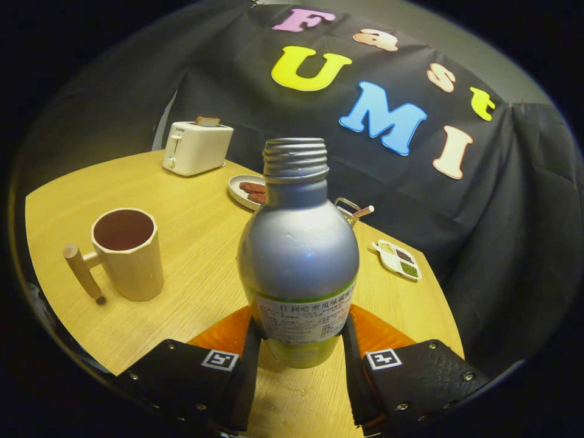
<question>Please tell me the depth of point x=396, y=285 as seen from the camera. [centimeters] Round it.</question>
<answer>It's roughly 36 centimeters from the lens.</answer>
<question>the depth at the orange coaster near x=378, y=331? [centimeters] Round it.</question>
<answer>The depth is 9 centimeters.</answer>
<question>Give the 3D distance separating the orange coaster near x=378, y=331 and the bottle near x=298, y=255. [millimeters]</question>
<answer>Around 76 millimeters, point to point.</answer>
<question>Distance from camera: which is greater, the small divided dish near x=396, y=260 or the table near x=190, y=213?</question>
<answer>The small divided dish is further away.</answer>
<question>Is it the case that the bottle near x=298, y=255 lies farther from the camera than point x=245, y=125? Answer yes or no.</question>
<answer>No</answer>
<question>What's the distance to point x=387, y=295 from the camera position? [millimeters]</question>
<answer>It's roughly 325 millimeters from the lens.</answer>
